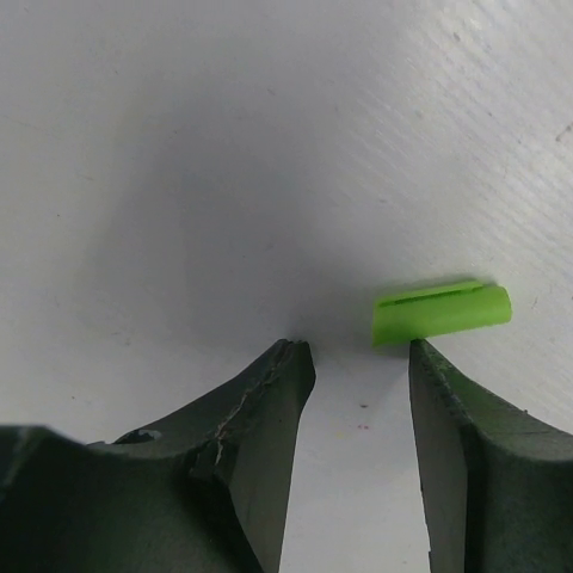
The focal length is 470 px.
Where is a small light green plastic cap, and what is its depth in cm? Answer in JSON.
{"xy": [426, 313], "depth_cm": 13.9}
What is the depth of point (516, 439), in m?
0.071
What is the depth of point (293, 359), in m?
0.128
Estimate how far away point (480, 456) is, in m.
0.064
